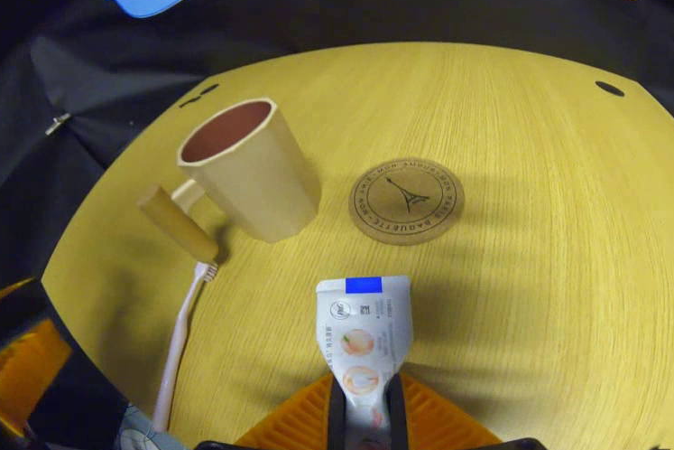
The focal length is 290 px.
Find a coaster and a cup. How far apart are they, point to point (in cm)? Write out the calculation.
Coaster: at (404, 202), depth ~ 21.4 cm
Cup: at (244, 164), depth ~ 15.3 cm
Gap in the image plane ~ 10.3 cm
Depth gap = 21.4 - 15.3 = 6.1 cm
Total distance = sqrt(gap in the image plane**2 + depth gap**2) = sqrt(10.3**2 + 6.1**2) = 12.0 cm
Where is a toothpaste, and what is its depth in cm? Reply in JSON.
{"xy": [364, 304], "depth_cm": 12.9}
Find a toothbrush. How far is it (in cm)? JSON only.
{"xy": [204, 267], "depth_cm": 20.9}
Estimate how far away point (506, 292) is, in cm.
16.2
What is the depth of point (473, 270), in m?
0.175
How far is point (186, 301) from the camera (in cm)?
20.1
